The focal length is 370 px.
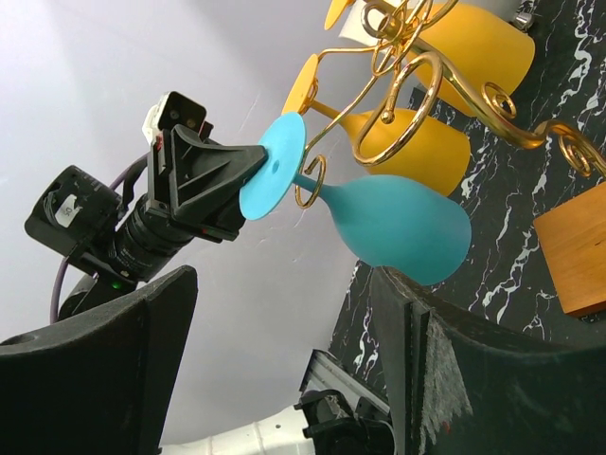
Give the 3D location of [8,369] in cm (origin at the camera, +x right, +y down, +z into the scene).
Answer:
(-4.0, 1.9, 5.0)

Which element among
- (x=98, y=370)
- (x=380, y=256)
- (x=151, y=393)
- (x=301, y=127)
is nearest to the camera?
(x=98, y=370)

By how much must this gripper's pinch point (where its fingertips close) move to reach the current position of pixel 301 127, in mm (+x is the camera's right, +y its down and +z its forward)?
(7, -78, 71)

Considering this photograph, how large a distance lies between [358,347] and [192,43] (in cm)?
65.7

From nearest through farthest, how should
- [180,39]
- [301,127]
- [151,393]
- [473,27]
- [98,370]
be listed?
[98,370] → [151,393] → [301,127] → [473,27] → [180,39]

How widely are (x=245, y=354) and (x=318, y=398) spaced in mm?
299

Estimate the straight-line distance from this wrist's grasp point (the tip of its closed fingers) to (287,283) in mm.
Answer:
652

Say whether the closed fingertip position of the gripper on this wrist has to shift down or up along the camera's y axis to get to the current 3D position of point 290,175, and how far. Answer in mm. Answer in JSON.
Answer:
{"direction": "up", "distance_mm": 49}

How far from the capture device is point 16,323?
62.7cm

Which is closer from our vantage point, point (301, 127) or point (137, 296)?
point (137, 296)

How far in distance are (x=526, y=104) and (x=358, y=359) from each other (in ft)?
1.633

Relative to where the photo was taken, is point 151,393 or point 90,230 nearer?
point 151,393

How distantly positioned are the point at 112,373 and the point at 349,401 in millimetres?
647

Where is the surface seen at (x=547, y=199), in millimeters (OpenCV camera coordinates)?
(301, -39, 455)

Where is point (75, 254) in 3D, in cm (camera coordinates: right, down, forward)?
(-20.5, 2.1, 33.1)

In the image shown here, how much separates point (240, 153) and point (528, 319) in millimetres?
374

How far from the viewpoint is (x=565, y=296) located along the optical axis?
1.228 feet

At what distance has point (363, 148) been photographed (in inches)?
13.25

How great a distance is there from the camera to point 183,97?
35.4 cm

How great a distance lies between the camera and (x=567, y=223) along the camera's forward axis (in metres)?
0.400

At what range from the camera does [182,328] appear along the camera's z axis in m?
0.128

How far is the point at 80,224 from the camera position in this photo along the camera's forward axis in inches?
12.74

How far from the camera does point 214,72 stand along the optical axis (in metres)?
0.724

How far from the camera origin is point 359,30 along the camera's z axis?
57.1cm

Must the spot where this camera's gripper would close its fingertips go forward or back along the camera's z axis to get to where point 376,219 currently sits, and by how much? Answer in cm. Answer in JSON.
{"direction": "forward", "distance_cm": 11.7}

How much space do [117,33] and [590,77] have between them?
2.423ft

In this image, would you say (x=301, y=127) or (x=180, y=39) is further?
(x=180, y=39)
